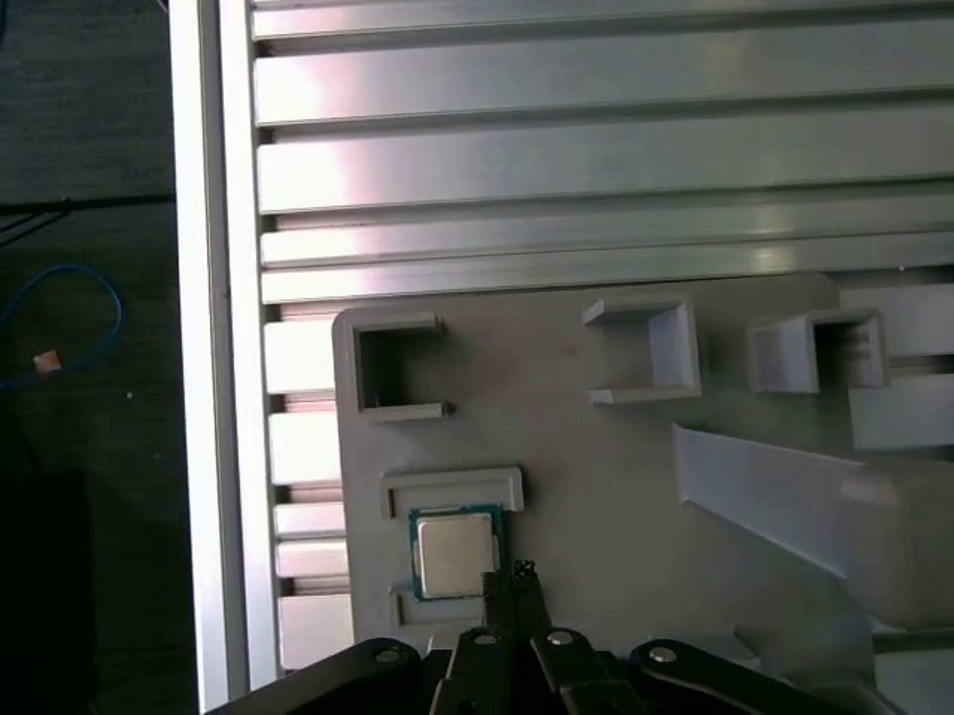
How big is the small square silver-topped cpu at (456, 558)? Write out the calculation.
Real span ≈ 3.3 cm
Edges: (453, 513), (459, 597)
Apparent span = √((459 - 453)² + (597 - 513)²) = 84 px
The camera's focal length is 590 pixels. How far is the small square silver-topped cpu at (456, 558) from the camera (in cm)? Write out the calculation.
Distance = focal length × real span / apparent span = 590 × 3.3 / 84 = 23.2 cm
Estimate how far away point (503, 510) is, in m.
0.239
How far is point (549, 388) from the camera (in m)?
0.250
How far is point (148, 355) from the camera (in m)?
1.117
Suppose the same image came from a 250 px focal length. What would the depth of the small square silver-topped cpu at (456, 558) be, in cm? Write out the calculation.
Distance = focal length × real span / apparent span = 250 × 3.3 / 84 = 9.8 cm
